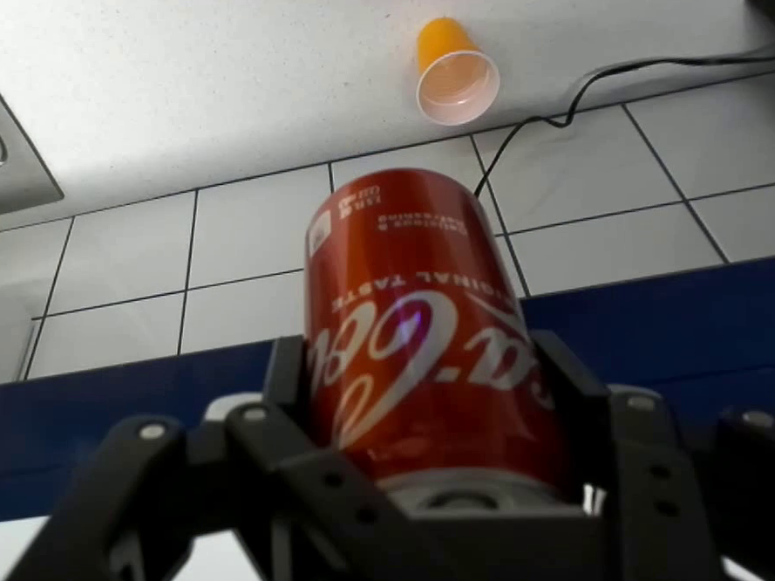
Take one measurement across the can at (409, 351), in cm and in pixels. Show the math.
Real size ≈ 5.1 cm
Endpoints: (309, 377), (524, 322)
Apparent size = √((524 - 309)² + (377 - 322)²) = 222 px
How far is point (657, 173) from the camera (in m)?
0.790
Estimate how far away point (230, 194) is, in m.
0.939
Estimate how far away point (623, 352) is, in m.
0.255
